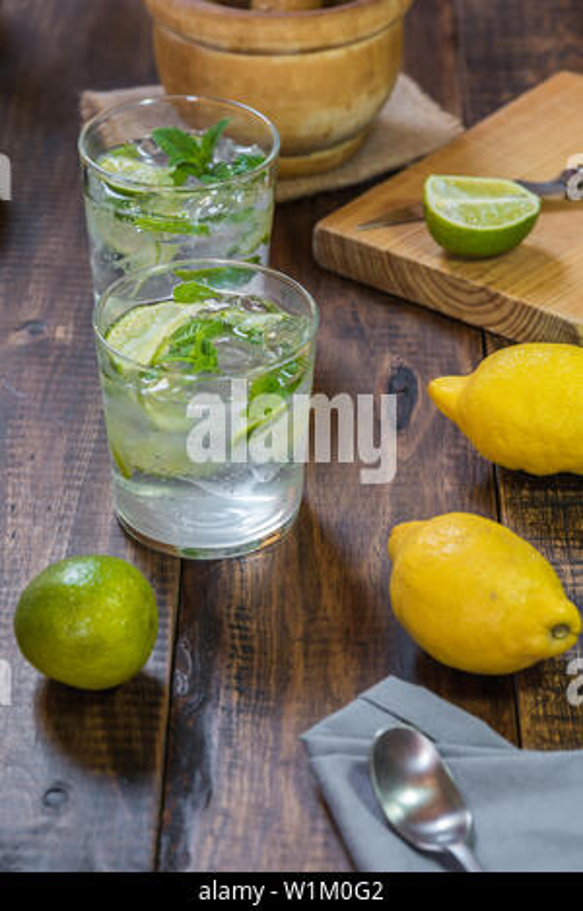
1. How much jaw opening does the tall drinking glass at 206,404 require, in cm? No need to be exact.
8cm.
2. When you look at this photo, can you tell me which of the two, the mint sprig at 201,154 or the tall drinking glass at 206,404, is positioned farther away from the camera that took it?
The mint sprig.
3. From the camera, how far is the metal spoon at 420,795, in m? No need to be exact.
0.64m.
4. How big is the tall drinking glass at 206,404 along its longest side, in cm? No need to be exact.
11cm.
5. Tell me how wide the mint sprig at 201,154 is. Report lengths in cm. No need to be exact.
3cm.
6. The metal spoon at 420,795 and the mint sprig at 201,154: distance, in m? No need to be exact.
0.33m.
